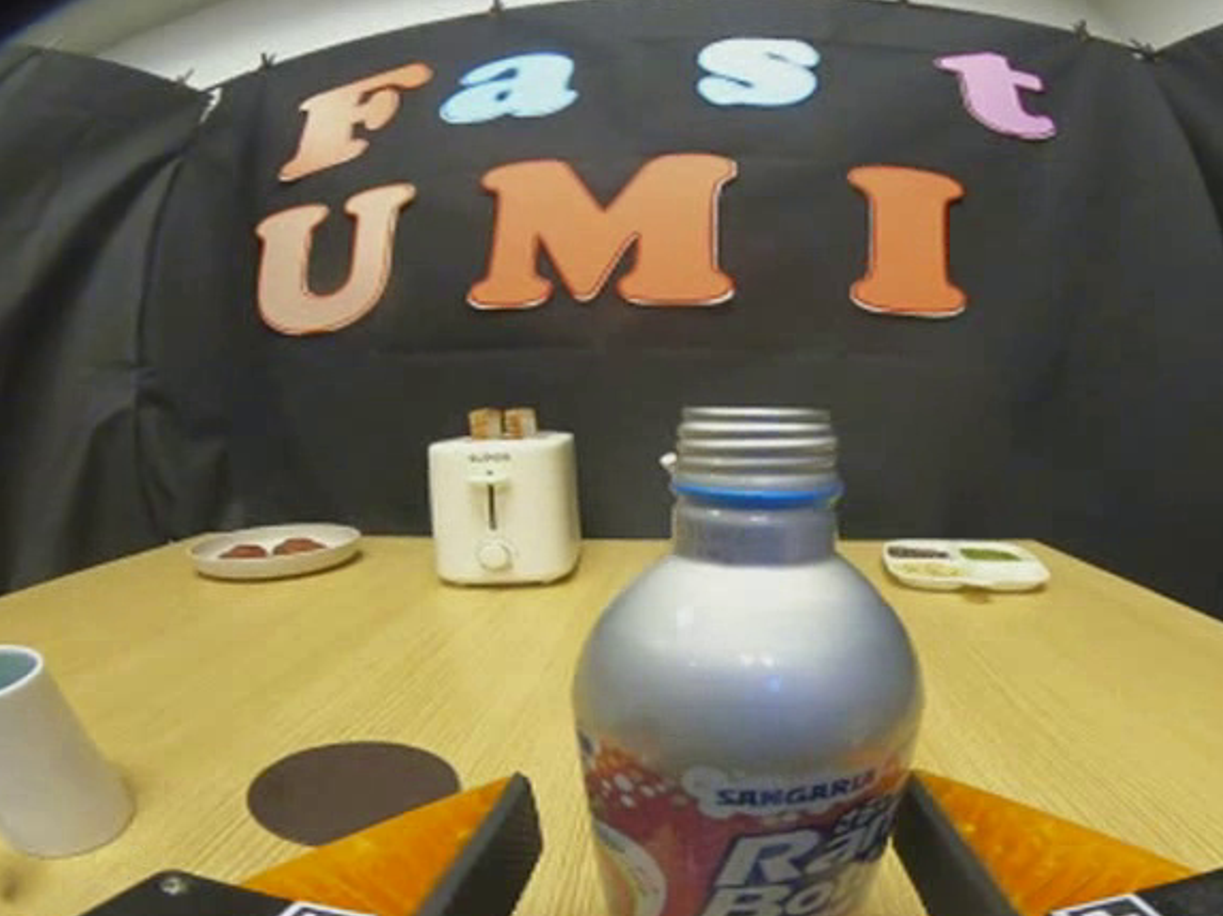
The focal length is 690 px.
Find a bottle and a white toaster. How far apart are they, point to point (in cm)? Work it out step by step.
Bottle: at (745, 714), depth ≈ 11.4 cm
White toaster: at (504, 504), depth ≈ 67.5 cm
Gap across the image ≈ 21.3 cm
Depth gap = 67.5 - 11.4 = 56.1 cm
Straight-line distance = √(gap across the image² + depth gap²) = √(21.3² + 56.1²) = 60.0 cm
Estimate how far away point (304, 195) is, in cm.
87.5
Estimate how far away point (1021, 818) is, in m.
0.117
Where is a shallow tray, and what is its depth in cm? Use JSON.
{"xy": [965, 564], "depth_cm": 67.4}
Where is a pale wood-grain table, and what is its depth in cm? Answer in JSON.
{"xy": [1147, 692], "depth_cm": 36.5}
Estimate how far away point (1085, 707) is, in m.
0.356
